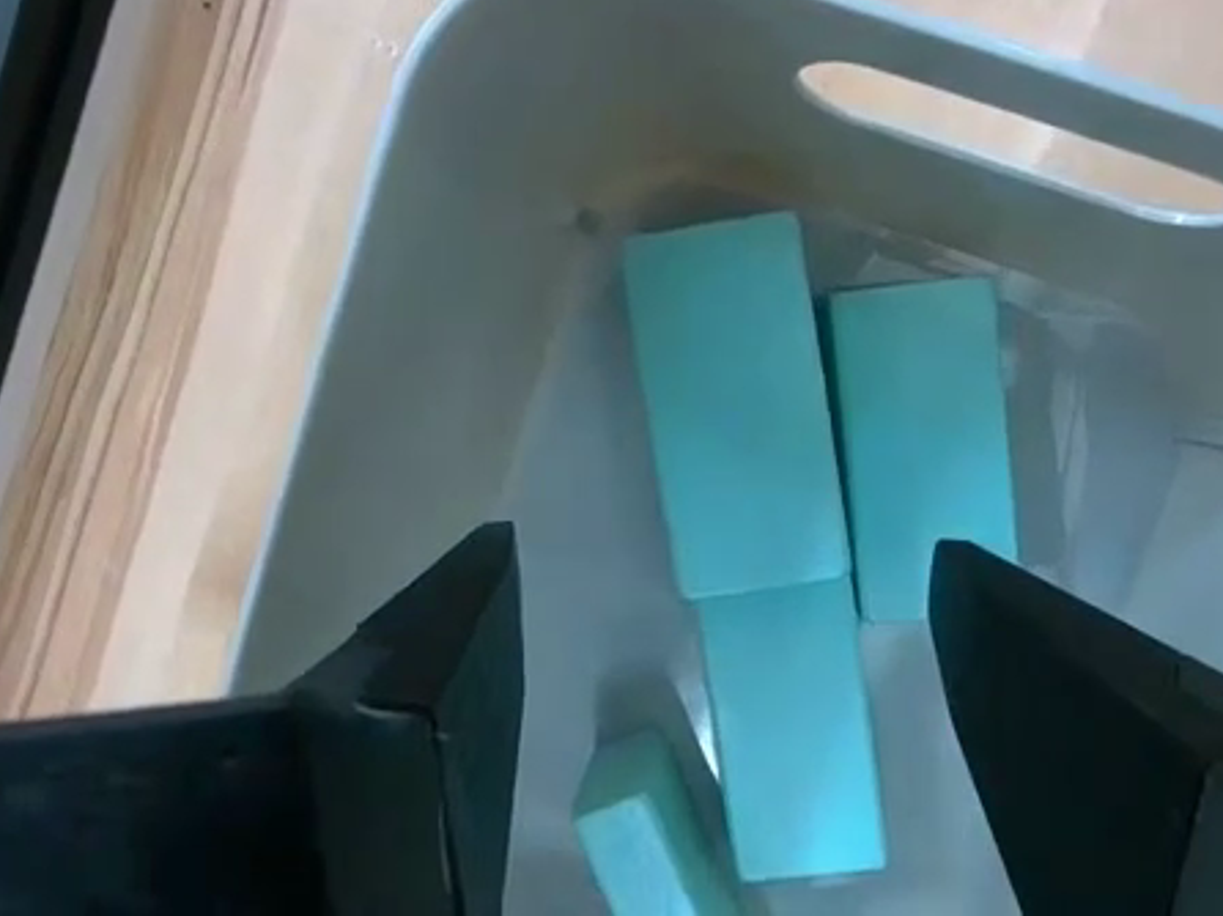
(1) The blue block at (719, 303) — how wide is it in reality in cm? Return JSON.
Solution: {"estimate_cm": 2.9}
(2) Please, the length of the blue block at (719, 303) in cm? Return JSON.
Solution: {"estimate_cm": 5.9}
